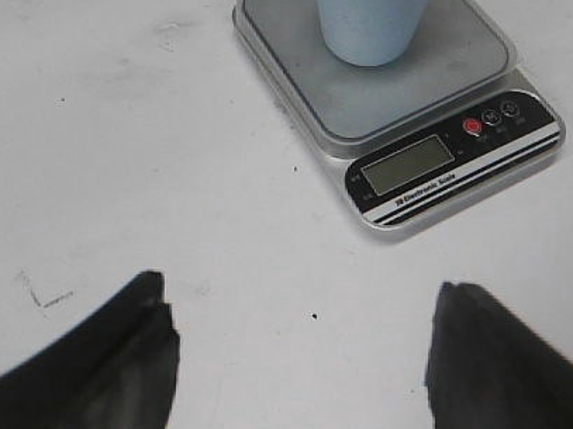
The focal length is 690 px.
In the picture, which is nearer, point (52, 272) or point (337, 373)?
point (337, 373)

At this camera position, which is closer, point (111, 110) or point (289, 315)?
point (289, 315)

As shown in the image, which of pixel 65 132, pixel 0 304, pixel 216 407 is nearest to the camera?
pixel 216 407

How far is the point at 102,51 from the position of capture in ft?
1.575

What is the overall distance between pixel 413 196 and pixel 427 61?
3.56 inches

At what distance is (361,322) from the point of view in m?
0.385

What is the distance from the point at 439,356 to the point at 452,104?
322 millimetres

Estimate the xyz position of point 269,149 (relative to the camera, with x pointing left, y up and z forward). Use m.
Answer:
(0.011, 0.041, 0.439)

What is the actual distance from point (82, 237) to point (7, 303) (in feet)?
0.173

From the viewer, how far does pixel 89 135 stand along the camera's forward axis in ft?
1.468

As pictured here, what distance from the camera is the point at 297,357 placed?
0.377 meters

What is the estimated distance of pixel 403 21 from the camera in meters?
0.381

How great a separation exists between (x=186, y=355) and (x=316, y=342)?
0.070 meters

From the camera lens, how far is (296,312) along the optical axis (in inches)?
15.31

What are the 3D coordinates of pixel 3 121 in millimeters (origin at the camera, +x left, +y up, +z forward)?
(183, 61, 454)

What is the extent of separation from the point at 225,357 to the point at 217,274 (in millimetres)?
48

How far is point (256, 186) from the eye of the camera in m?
0.426

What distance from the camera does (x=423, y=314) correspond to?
1.267 feet

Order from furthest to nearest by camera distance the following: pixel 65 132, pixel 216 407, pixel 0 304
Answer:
1. pixel 65 132
2. pixel 0 304
3. pixel 216 407

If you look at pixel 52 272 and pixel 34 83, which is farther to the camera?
pixel 34 83

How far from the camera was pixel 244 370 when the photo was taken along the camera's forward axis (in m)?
0.375

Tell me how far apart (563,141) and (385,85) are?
0.378ft

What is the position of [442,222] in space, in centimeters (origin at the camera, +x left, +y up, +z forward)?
(-9.4, -0.5, 41.2)
